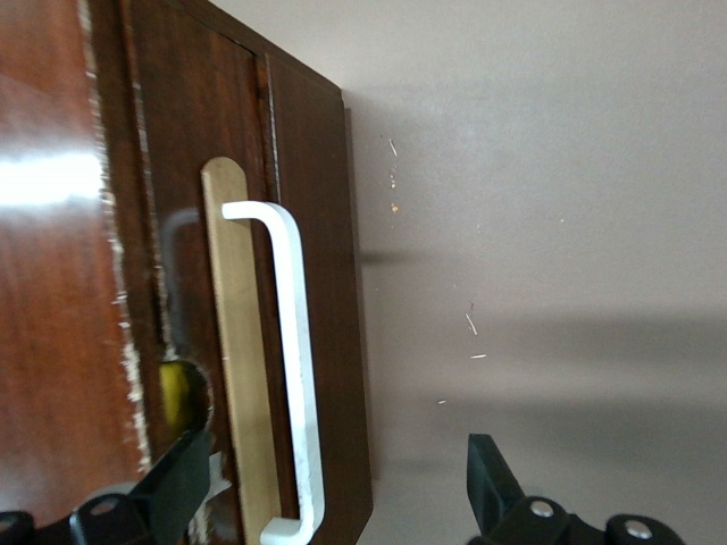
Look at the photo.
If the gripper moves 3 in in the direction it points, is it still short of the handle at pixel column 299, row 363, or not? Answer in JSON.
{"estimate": false}
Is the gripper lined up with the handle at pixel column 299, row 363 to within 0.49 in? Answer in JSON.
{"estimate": false}
